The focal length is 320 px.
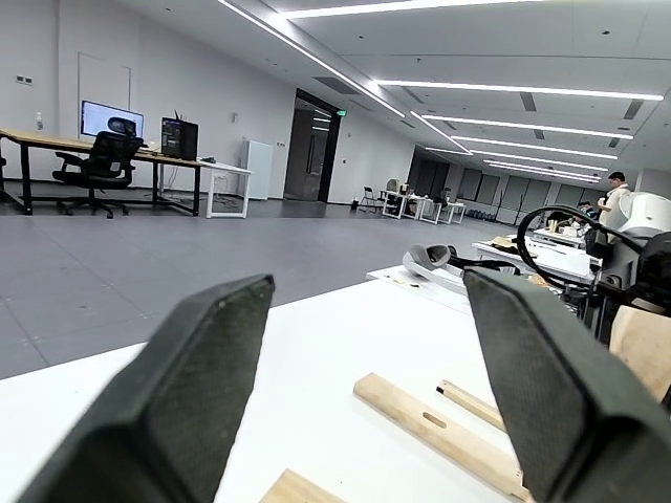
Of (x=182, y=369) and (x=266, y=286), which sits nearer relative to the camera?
(x=182, y=369)

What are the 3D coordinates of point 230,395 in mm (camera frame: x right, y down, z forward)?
(-28, 29, 72)

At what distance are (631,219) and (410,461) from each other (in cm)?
30.2

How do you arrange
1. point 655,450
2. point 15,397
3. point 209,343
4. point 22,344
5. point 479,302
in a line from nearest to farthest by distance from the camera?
point 655,450 < point 209,343 < point 479,302 < point 15,397 < point 22,344

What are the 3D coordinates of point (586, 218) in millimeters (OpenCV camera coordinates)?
(229, -48, 313)

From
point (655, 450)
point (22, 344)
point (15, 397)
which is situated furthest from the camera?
point (22, 344)

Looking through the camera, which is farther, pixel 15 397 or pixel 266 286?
pixel 15 397

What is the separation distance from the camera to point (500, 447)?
1.197 feet

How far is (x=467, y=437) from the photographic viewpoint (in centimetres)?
35.1

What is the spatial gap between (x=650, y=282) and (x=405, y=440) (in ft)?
0.87

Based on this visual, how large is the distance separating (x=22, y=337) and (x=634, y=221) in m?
1.87

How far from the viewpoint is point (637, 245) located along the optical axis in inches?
9.20

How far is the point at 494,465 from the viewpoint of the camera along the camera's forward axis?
32.4 centimetres

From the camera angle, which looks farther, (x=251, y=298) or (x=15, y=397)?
(x=15, y=397)

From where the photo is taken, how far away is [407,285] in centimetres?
92.2

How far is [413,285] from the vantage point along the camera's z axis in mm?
931

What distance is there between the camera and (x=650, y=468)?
0.143ft

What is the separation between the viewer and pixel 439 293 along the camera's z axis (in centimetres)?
90.8

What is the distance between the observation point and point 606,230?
26.7 cm

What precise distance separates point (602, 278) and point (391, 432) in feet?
0.84

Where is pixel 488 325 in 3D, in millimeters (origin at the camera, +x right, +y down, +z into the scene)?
(34, 15, 81)

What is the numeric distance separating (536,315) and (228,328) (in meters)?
0.07
